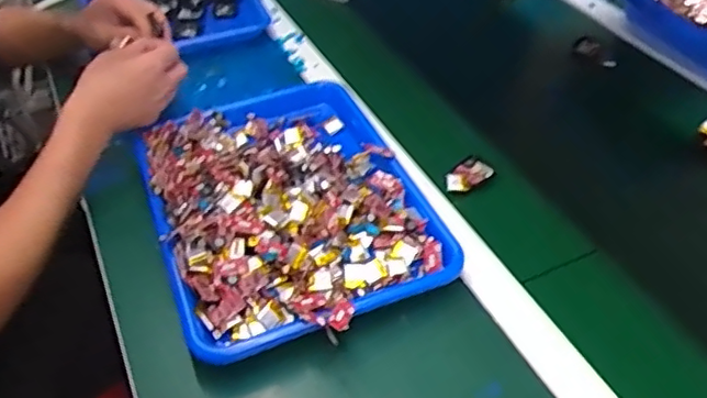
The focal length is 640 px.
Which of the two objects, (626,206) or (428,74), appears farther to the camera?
(428,74)

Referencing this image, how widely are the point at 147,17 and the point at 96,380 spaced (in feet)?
1.51

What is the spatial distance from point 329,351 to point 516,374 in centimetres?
16.4

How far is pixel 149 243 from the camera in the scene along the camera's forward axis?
0.76 m

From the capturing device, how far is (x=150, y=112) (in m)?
0.69

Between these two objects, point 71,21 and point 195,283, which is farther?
point 71,21

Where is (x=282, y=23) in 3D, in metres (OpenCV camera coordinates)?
(-0.103, -0.254, 0.933)

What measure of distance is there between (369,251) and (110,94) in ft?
1.01

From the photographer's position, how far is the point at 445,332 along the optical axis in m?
0.56

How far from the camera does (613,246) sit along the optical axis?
0.80 metres

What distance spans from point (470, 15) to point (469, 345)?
60.1 cm

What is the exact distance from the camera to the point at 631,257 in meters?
0.77

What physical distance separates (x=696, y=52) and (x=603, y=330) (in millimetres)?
362

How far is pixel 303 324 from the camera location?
0.52m

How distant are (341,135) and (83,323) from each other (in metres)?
0.40

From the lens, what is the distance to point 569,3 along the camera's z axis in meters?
0.95

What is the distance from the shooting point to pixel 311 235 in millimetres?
597

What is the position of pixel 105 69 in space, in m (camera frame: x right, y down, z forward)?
(-0.248, -0.129, 0.645)

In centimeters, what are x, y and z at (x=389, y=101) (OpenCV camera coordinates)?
(5.8, -15.9, 105.1)

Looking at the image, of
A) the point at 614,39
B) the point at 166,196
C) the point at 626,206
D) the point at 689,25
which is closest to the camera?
the point at 166,196

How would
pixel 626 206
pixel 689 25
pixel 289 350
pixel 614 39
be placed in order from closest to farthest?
1. pixel 289 350
2. pixel 689 25
3. pixel 626 206
4. pixel 614 39

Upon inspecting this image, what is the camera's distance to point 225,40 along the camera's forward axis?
86.9 centimetres

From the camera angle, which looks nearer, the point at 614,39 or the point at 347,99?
the point at 347,99
